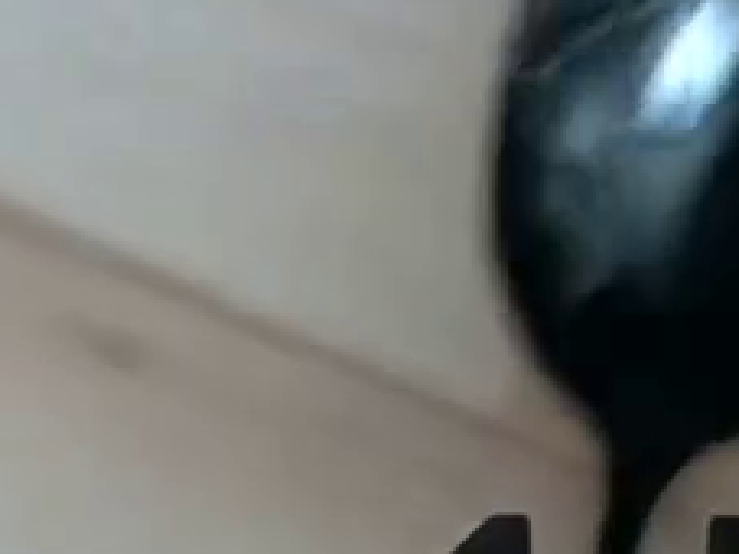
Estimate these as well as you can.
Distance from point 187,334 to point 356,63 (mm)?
40mm

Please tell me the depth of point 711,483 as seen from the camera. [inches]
4.6in

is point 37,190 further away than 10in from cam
Nope

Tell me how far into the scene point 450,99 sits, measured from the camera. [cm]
11.7cm

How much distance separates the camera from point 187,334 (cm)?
13.4cm

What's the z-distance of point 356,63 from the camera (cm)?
11.9cm

